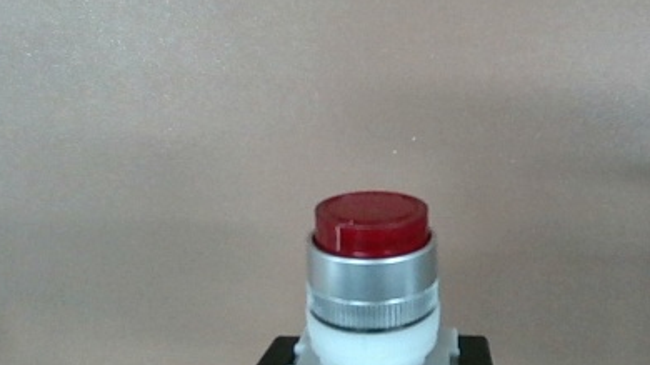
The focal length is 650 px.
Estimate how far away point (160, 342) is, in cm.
27.2
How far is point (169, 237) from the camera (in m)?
0.267
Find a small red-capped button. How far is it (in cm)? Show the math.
Position in the image: (369, 225)
Opposite edges: (315, 225), (427, 225)
Size in pixels = 427 - 315 = 112 px
Real size ≈ 2.4 cm
Depth = focal length · real size / size in pixels = 650 · 2.4 / 112 = 13.9 cm
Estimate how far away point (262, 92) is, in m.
0.264
